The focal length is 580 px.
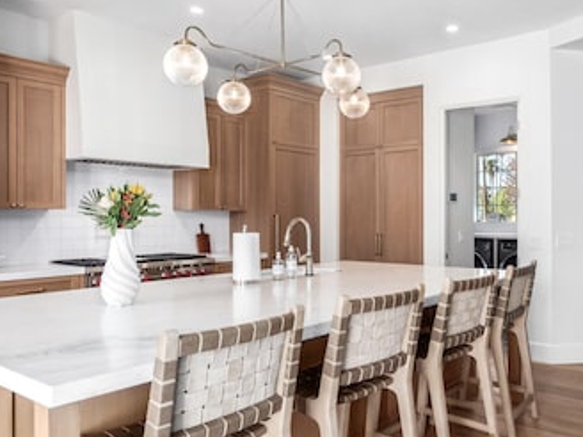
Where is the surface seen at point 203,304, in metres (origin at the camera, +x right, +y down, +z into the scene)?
(-0.34, 0.35, 2.44)

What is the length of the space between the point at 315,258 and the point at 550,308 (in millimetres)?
2663

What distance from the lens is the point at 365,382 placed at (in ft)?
7.20

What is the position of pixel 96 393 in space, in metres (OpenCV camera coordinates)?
(-0.45, 0.41, 1.45)

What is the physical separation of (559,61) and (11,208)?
4.44m

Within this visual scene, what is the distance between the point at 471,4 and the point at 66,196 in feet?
11.5

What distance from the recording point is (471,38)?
4962 mm

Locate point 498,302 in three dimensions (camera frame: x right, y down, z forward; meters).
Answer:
(1.10, 0.45, 2.99)

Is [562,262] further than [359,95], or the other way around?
[562,262]

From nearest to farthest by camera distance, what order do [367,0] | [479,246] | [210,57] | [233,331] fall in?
1. [233,331]
2. [367,0]
3. [210,57]
4. [479,246]

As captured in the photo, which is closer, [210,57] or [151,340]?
[151,340]

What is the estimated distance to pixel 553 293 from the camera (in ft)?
15.4

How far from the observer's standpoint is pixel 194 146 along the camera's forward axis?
208 inches

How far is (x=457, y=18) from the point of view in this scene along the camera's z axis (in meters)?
4.49

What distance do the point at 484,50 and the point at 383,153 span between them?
1397 millimetres

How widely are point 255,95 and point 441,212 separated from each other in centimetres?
218

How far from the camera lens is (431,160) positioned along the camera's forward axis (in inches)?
215

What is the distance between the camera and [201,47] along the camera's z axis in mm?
5292

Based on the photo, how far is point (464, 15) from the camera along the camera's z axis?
14.4 feet

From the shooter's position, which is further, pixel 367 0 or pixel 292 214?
pixel 292 214

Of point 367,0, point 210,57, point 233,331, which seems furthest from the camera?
point 210,57

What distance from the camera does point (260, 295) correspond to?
268cm

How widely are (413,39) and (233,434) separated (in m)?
4.20
